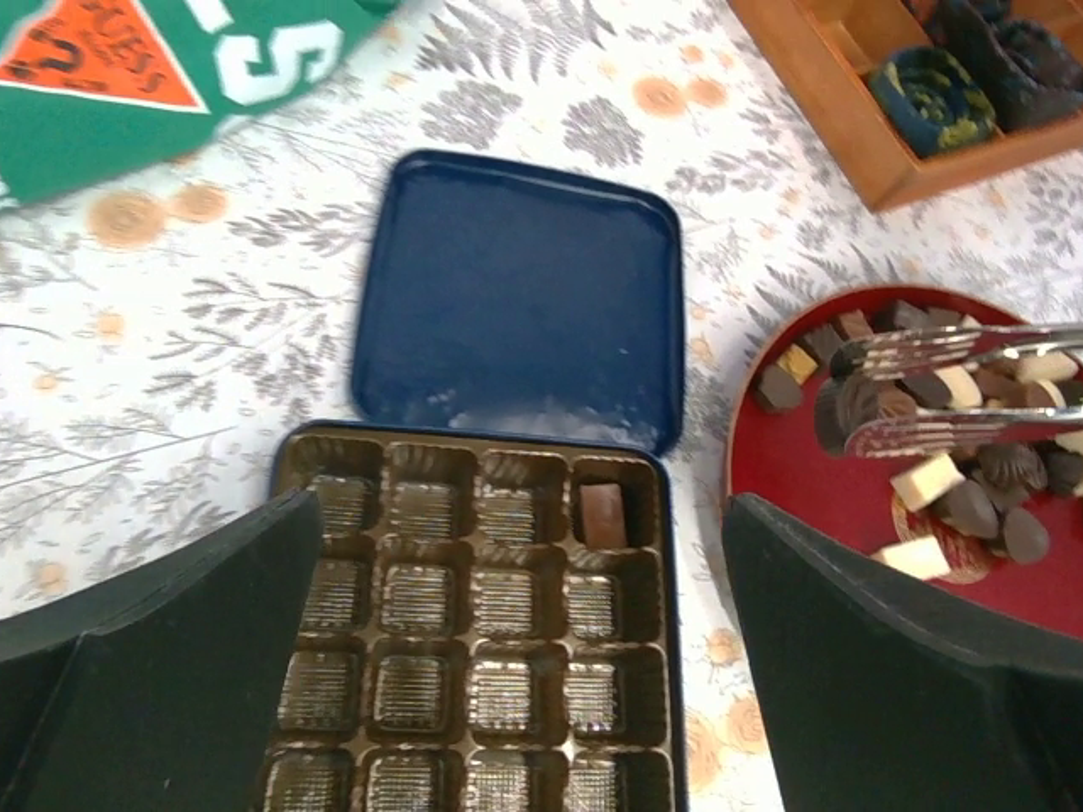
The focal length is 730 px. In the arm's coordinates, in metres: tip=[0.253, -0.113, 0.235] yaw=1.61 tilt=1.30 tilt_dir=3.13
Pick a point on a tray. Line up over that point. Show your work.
Tray: at (483, 692)
Going straight down, the gripper lands at: (446, 634)
Gap right in the image ≈ 0.021 m
Gap up in the image ≈ -0.023 m
Image right, in the arm's axes = (cos(yaw), sin(yaw)) = (cos(1.61), sin(1.61)) = (-0.039, 0.999)
Image up, in the arm's axes = (-sin(yaw), cos(yaw)) = (-0.999, -0.039)
Move = gap right × image right + gap up × image up = 0.021 × (-0.039, 0.999) + (-0.023) × (-0.999, -0.039) = (0.022, 0.022) m
New position = tip + move = (0.253, -0.113) + (0.022, 0.022) = (0.275, -0.091) m
Length of the move = √(0.022² + 0.022²) = 0.031 m
Lined up to begin with (within 0.02 m)? 0.031 ≥ 0.02, so no
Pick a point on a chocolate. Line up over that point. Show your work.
Chocolate: at (1024, 533)
Going straight down, the gripper lands at: (446, 634)
Gap right in the image ≈ 0.327 m
Gap up in the image ≈ 0.063 m
Image right, in the arm's axes = (cos(yaw), sin(yaw)) = (cos(1.61), sin(1.61)) = (-0.039, 0.999)
Image up, in the arm's axes = (-sin(yaw), cos(yaw)) = (-0.999, -0.039)
Move = gap right × image right + gap up × image up = 0.327 × (-0.039, 0.999) + 0.063 × (-0.999, -0.039) = (-0.076, 0.324) m
New position = tip + move = (0.253, -0.113) + (-0.076, 0.324) = (0.177, 0.211) m
Length of the move = √((-0.076)² + 0.324²) = 0.333 m
Lined up to begin with (within 0.02 m)? 0.333 ≥ 0.02, so no
